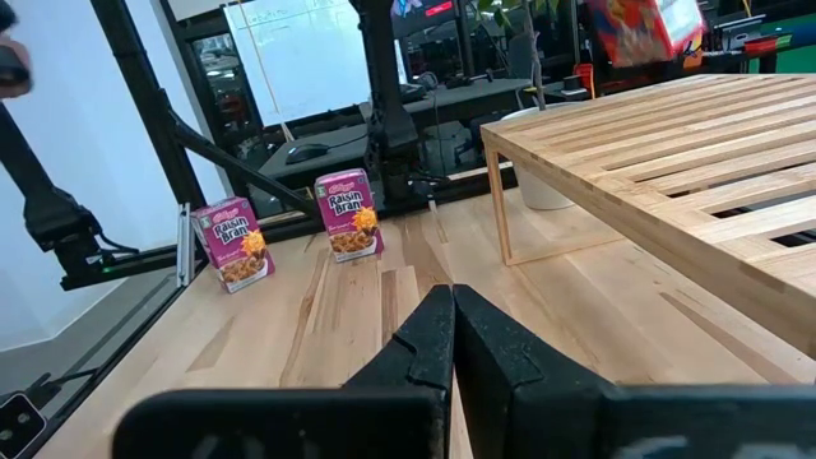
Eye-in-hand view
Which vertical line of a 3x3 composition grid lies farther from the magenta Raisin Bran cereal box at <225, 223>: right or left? right
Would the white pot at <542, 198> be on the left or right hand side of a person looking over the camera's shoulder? right
